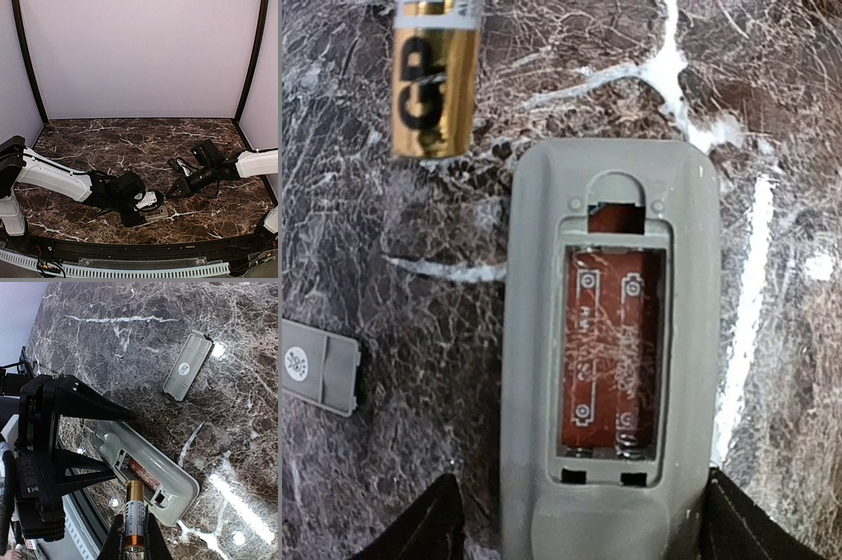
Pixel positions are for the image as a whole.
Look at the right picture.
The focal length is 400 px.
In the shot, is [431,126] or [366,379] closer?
[431,126]

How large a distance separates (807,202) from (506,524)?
116mm

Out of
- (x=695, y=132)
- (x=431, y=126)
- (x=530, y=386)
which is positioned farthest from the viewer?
(x=695, y=132)

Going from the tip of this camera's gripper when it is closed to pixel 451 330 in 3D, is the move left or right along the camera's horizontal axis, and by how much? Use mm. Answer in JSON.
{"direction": "left", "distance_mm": 34}

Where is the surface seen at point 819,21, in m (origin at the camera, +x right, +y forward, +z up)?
(0.094, 0.104, 0.095)

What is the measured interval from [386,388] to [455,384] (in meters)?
0.022

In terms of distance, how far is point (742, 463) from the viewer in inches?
3.66

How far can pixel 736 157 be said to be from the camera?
0.102 metres

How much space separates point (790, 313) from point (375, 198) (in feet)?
0.411

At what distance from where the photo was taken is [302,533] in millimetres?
104

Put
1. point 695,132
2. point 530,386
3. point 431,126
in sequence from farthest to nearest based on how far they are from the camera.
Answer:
point 695,132 > point 530,386 > point 431,126

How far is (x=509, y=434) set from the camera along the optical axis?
0.084m

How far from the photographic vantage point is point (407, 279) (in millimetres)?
108

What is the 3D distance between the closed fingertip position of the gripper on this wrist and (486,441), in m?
0.029

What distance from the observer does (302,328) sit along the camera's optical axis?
10.9cm

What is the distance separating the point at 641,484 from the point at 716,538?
0.024 metres

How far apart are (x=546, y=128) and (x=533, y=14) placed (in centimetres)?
4.7

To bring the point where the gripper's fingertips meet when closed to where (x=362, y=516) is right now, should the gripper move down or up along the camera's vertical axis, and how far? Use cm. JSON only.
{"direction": "down", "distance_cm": 2.1}

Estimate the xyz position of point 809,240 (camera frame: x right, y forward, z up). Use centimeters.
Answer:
(7.0, 9.7, 1.1)

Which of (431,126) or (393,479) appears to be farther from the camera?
(393,479)

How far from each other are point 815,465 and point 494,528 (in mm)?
94

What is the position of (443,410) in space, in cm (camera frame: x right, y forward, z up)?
(-3.3, 10.3, -3.6)

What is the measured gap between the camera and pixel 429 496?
7.8cm

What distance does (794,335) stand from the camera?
0.312 ft

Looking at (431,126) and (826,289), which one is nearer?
(431,126)

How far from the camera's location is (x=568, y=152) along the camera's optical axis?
0.284 ft

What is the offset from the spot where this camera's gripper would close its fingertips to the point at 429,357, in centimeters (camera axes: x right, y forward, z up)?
(-4.1, 1.3, 3.3)
